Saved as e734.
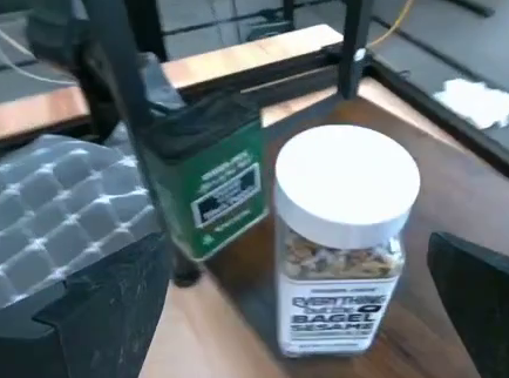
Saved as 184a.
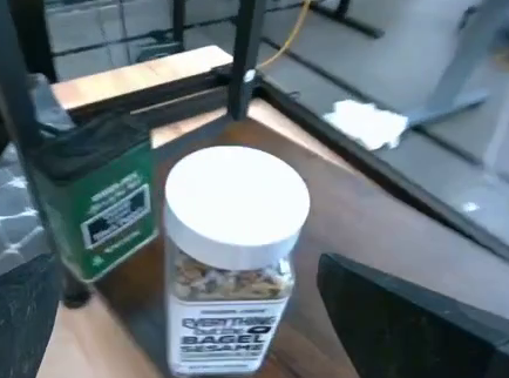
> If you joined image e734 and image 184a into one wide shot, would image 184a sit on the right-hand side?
Yes
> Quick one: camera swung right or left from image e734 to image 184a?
Right
